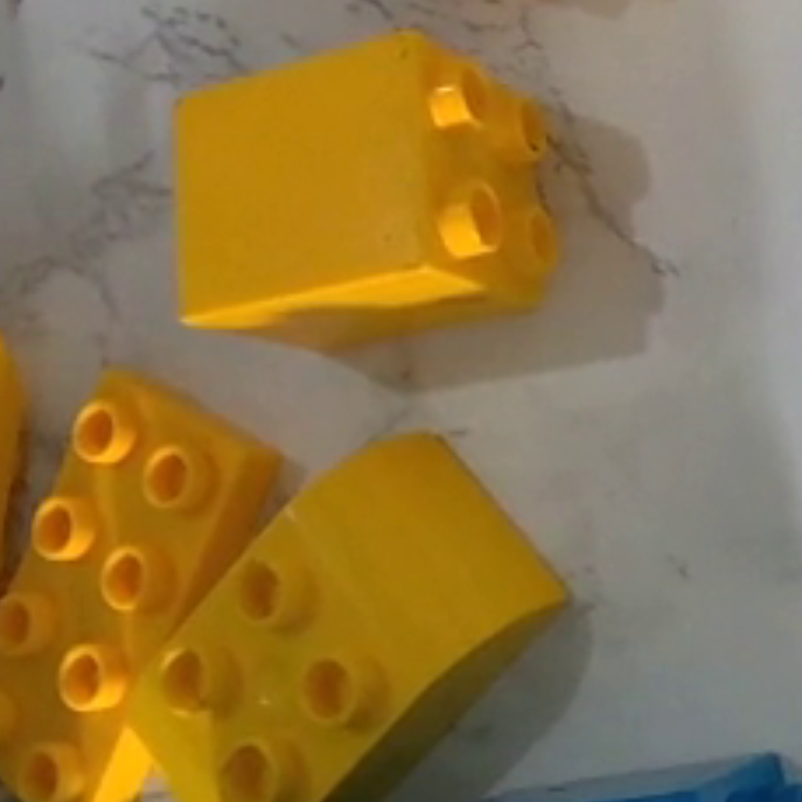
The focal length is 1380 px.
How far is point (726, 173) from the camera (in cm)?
18.4
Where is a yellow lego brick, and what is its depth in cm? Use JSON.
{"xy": [390, 593], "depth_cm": 17.4}
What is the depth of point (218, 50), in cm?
22.8
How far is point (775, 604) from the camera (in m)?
0.171
